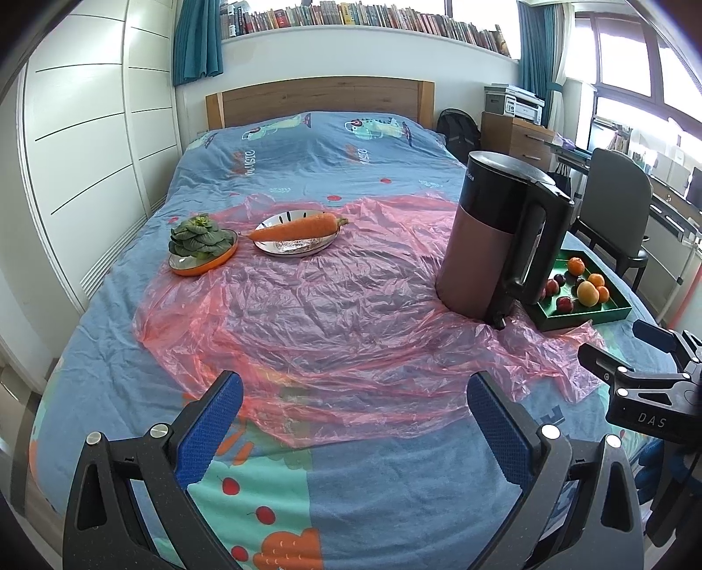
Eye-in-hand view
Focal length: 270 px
The camera is separated from the surface at column 503, row 500 by 18.9 cm.
Looking through the camera, the surface at column 535, row 227 is about 26.7 cm away.
The surface at column 428, row 422 sits 26.5 cm from the camera.
The distance between the lens and the surface at column 169, row 368 is 28.1 cm.
Out of the surface at column 341, row 183 and the surface at column 331, row 92, closest to the camera is the surface at column 341, row 183.
From where the picture was taken, the surface at column 339, row 298 is about 42.1 cm away.
Taking depth into account, the surface at column 535, row 227 and the surface at column 339, row 298 are 30.1 cm apart.
